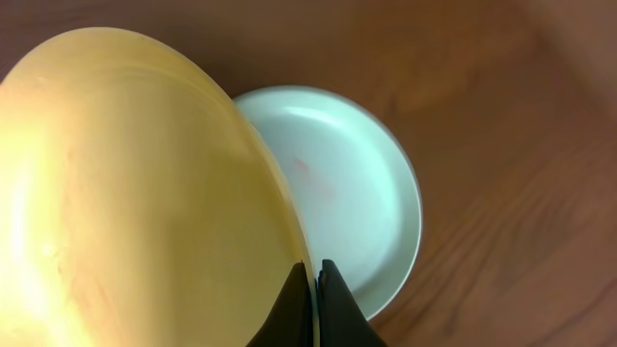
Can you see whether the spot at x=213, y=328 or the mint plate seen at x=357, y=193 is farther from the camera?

the mint plate seen at x=357, y=193

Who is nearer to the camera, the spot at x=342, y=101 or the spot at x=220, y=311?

the spot at x=220, y=311

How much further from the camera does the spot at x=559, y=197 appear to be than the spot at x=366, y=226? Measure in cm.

roughly 5.1 cm

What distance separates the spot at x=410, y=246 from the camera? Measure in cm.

roughly 25.1 cm

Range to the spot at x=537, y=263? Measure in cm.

roughly 27.5 cm

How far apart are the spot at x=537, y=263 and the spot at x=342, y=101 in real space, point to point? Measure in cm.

roughly 22.4 cm

